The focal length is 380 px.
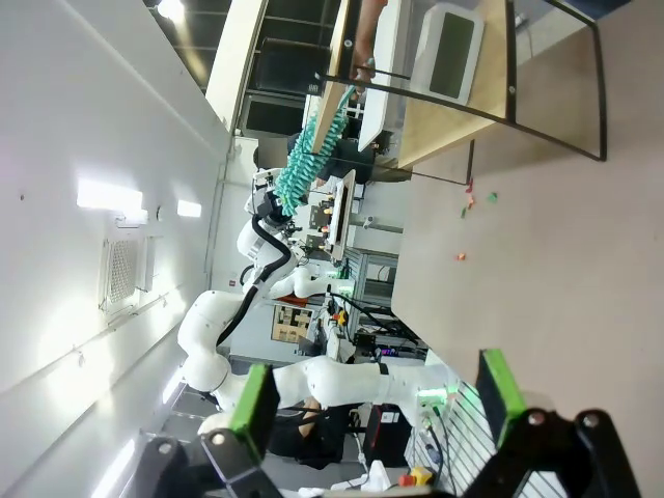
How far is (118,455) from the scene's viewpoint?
273.6 cm

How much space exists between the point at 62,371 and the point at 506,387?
8.741ft

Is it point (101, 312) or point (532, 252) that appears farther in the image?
point (101, 312)

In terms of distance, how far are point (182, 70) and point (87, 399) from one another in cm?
311.2

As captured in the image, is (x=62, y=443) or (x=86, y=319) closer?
(x=62, y=443)

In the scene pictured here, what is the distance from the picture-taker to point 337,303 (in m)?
2.709

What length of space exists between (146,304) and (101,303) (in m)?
0.928

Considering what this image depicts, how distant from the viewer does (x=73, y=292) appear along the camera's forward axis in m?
2.089

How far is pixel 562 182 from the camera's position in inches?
17.72

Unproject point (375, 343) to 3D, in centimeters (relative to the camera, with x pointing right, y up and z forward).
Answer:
(28.9, -60.1, 251.7)

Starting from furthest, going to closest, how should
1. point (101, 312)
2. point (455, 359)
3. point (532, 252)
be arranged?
point (101, 312) > point (455, 359) > point (532, 252)

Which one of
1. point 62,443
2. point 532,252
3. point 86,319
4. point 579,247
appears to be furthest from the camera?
point 86,319

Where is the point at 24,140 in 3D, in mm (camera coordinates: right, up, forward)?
(-1581, 595, 1377)

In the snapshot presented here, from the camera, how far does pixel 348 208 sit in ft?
7.755

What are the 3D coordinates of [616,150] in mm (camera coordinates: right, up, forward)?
(339, 126, 343)

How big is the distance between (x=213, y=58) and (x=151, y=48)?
306.1cm

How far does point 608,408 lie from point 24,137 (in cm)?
229.4

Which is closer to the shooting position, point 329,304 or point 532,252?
point 532,252

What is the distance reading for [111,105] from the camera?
2.176 meters

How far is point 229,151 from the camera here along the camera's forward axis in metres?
5.644

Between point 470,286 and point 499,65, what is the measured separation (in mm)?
444

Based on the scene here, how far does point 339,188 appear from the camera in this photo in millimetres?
2479

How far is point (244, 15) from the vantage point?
502.1 cm
